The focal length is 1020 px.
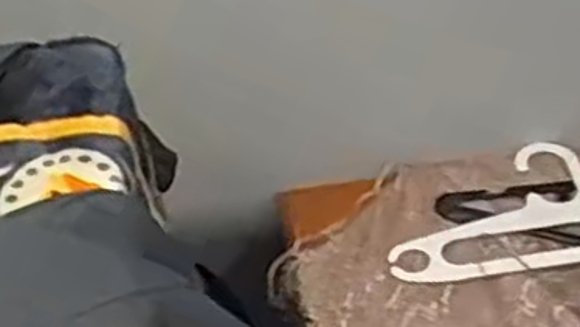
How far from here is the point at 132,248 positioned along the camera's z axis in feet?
1.91

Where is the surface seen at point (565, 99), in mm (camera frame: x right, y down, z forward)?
(324, -75, 1198)

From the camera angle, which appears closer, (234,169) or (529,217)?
(529,217)

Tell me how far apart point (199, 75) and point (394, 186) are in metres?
0.26

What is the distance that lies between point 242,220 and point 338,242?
0.28 meters

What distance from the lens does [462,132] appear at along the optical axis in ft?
4.06

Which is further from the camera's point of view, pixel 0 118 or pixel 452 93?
pixel 452 93

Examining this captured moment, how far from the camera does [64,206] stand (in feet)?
1.89

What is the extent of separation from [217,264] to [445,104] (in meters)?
0.40

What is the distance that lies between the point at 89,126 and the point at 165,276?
0.369 ft

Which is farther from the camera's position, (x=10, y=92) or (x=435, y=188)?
(x=435, y=188)

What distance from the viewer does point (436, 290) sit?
1.08 meters

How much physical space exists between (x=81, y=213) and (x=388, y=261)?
1.908 feet

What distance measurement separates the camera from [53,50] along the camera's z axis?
0.69 m

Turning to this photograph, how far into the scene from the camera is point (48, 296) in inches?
21.72

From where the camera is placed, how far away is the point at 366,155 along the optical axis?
1276 mm

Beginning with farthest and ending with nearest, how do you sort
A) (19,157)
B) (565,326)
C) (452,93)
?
(452,93)
(565,326)
(19,157)

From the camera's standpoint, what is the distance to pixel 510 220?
1.13 m

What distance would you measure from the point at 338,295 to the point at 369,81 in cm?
25.6

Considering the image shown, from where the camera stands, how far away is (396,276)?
3.556ft

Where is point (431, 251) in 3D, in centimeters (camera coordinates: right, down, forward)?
(15.3, 9.6, 110.1)

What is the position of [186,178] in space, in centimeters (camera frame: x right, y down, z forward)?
(-13.0, 2.0, 129.4)

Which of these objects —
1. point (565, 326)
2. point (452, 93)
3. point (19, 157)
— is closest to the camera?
point (19, 157)
